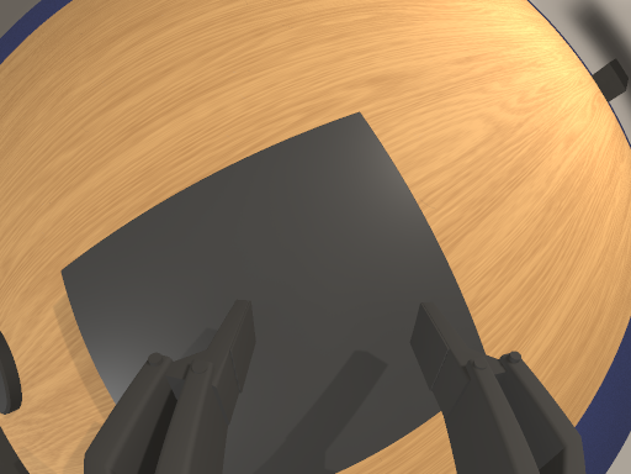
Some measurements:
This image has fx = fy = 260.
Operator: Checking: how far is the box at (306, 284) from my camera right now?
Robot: 0.120 m
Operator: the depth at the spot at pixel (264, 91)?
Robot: 0.166 m
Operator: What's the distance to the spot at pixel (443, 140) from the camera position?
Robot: 0.176 m
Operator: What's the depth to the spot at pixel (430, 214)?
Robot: 0.164 m
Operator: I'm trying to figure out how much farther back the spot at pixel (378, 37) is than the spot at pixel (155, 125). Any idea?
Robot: 0.035 m
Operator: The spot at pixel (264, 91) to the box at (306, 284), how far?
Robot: 0.136 m
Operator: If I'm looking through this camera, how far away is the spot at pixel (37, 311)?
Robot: 0.120 m
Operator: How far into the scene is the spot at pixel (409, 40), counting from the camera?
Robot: 0.193 m
